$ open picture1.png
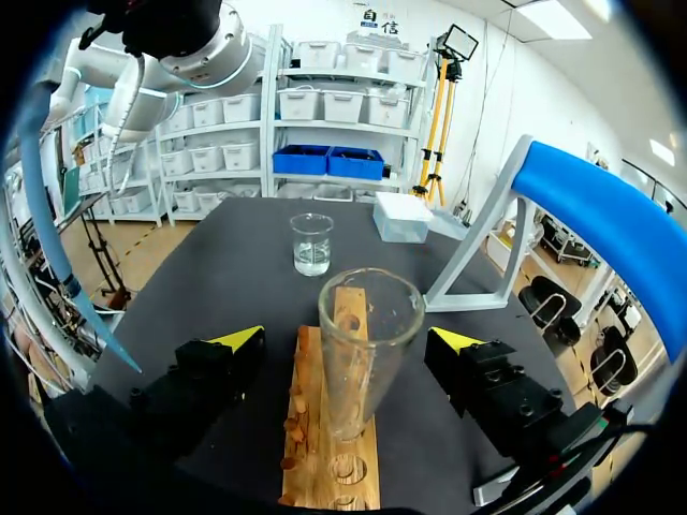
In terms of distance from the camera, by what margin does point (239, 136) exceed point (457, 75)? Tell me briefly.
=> 61.8 cm more distance.
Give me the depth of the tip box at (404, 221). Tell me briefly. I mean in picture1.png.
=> Roughly 44.5 cm from the viewpoint.
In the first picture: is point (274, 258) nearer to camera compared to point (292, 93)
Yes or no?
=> yes
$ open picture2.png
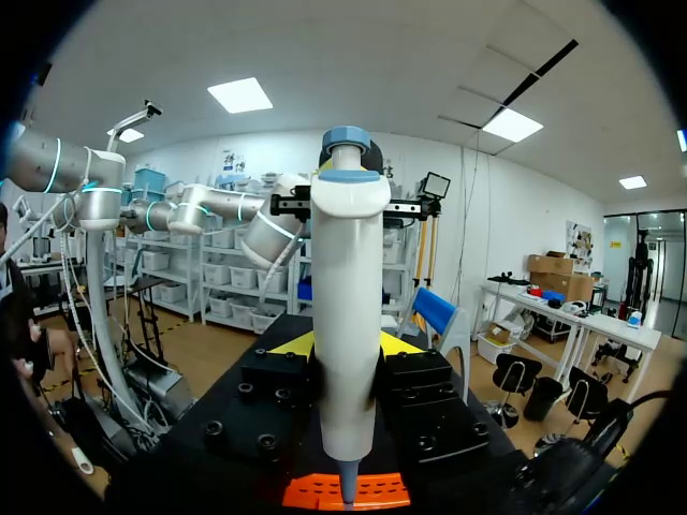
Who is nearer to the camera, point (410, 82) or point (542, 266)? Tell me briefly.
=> Pretty sure it's point (410, 82).
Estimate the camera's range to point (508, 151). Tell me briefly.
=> 243.7 cm or so.
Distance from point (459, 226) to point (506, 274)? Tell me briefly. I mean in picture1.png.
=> 20.3 cm
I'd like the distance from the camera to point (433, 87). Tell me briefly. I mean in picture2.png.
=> It's roughly 159.2 cm from the lens.
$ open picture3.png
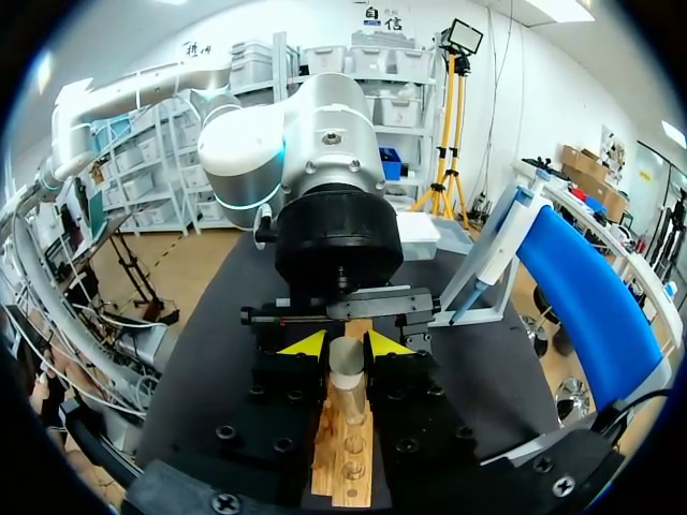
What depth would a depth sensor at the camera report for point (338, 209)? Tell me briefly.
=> About 9.9 cm.
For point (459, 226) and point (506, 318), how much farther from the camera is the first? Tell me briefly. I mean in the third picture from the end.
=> It's 17.8 cm farther away.
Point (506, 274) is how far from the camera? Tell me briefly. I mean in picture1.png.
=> 29.9 cm, roughly.
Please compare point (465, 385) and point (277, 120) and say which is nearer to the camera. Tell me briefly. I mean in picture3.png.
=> Point (277, 120).
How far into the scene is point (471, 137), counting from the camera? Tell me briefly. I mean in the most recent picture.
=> Roughly 189.9 cm from the viewpoint.
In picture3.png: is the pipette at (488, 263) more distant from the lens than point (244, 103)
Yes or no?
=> no
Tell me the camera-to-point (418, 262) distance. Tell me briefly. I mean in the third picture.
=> 52.2 cm from the camera.
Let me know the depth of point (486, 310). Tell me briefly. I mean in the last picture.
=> 37.2 cm, roughly.
